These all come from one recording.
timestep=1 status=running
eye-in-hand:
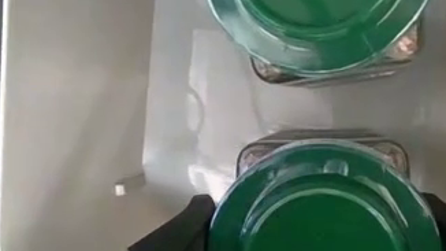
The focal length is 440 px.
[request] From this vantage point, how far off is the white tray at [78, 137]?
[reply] 16.3 cm
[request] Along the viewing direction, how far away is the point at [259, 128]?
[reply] 19.3 cm
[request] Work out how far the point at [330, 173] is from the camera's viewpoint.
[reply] 7.8 cm
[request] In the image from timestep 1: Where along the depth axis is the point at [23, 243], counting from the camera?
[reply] 14.0 cm
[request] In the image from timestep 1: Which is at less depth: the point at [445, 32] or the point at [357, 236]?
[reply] the point at [357, 236]
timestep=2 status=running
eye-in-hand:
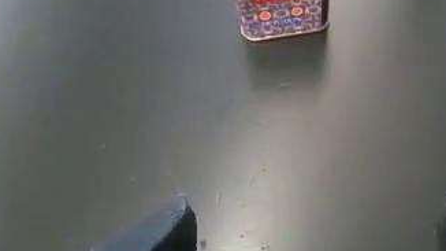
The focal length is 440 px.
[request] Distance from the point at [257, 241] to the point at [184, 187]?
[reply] 6.2 cm
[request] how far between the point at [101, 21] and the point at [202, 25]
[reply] 8.4 cm
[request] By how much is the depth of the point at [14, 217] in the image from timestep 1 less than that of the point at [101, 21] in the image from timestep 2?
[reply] 23.6 cm
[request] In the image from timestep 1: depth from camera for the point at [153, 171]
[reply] 20.8 cm
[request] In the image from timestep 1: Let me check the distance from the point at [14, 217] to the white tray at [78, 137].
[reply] 3.6 cm
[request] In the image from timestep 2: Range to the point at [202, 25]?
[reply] 35.2 cm
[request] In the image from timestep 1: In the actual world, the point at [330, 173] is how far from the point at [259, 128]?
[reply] 11.5 cm
